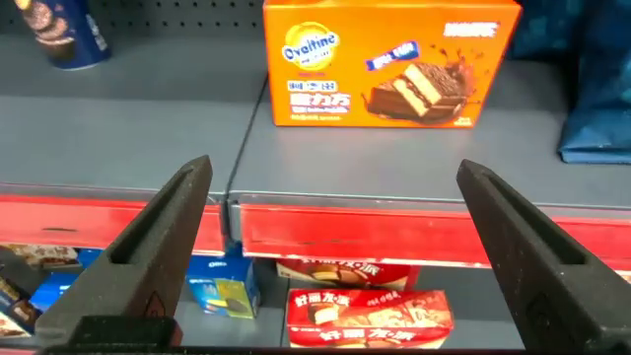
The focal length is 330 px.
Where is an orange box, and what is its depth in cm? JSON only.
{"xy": [382, 63], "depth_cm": 27.0}
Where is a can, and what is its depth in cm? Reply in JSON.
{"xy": [60, 20], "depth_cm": 35.1}
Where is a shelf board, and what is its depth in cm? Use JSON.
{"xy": [105, 123], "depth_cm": 30.7}
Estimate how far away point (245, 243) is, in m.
0.246
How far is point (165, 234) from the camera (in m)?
0.085
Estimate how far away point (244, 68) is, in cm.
38.8
